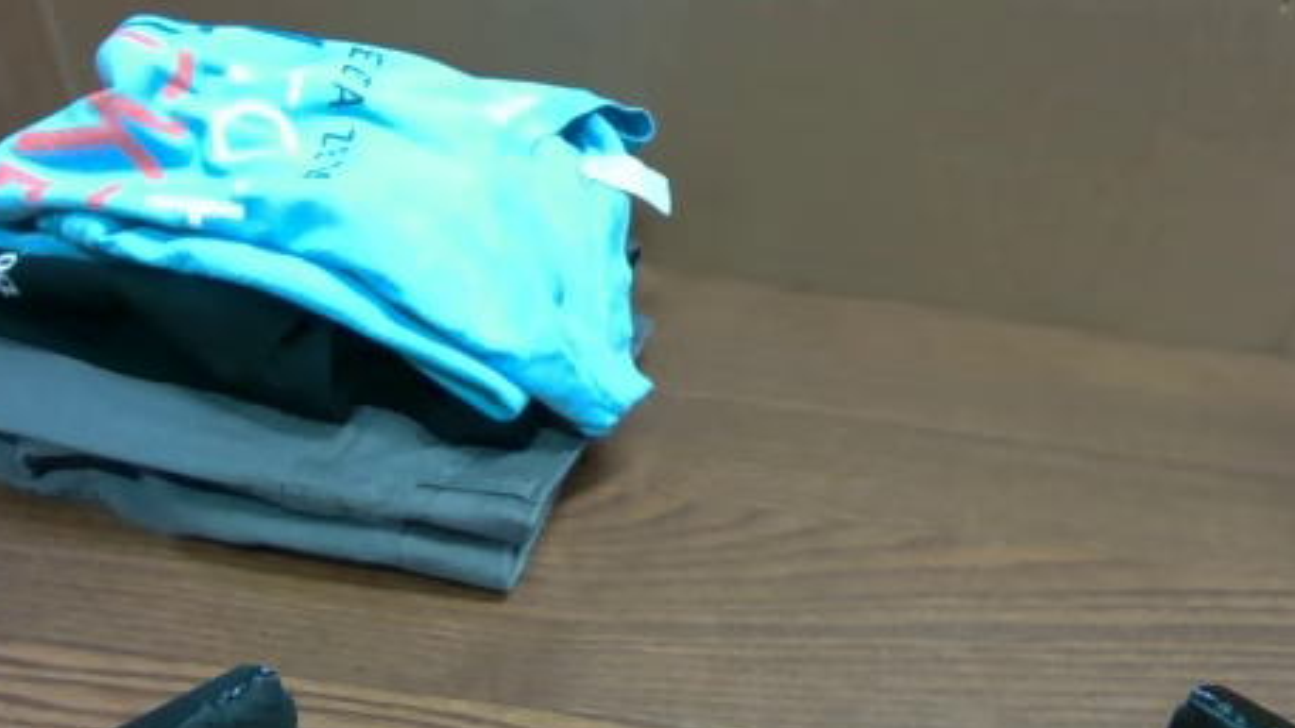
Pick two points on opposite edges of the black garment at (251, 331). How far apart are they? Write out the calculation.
Actual size ≈ 3.9 cm
Opposite edges: (236, 395), (260, 293)
Apparent size = sqrt((260 - 236)^2 + (395 - 293)^2) = 105 px
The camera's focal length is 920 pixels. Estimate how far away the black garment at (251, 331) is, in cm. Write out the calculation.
Depth = focal length * actual size / apparent size = 920 * 3.9 / 105 = 34.2 cm
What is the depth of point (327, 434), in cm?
34.3
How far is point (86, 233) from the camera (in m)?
0.323
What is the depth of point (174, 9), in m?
0.542
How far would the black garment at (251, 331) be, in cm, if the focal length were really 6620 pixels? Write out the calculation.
Depth = focal length * actual size / apparent size = 6620 * 3.9 / 105 = 245.9 cm
